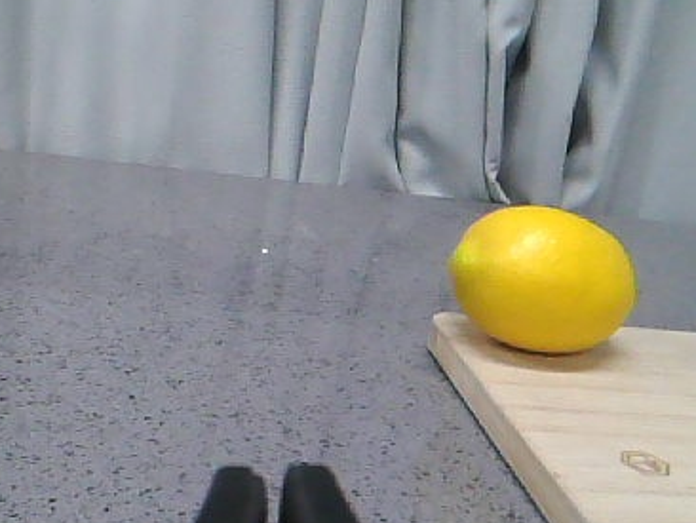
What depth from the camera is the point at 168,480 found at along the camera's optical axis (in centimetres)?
31.6

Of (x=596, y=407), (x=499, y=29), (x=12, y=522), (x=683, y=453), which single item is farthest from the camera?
(x=499, y=29)

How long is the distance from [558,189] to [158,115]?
0.341m

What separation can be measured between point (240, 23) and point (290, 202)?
149mm

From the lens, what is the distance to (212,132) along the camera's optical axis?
2.467ft

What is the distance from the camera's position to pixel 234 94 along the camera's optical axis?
2.442ft

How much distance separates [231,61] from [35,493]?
0.497 m

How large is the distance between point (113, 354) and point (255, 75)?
39.4cm

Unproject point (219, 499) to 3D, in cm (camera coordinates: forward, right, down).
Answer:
(10.2, -1.4, 2.6)

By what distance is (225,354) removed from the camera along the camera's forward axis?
1.382 ft

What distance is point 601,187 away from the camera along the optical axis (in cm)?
81.8

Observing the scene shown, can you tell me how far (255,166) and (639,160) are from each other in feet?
1.091

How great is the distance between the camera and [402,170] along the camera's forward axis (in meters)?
0.800

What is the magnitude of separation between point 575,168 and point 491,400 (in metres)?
0.474

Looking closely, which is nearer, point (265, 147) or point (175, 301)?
point (175, 301)

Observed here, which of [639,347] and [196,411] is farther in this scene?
[639,347]

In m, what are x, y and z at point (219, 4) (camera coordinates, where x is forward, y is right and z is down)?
(0.718, -0.099, -0.198)

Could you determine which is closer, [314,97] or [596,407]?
[596,407]

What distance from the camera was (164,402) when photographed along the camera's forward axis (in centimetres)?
36.8

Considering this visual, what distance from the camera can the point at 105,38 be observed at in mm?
727

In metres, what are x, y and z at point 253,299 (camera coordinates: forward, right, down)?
(0.496, -0.050, 0.020)

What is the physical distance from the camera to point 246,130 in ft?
2.481

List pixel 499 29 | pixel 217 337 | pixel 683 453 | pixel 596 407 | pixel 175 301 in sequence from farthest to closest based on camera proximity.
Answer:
pixel 499 29
pixel 175 301
pixel 217 337
pixel 596 407
pixel 683 453
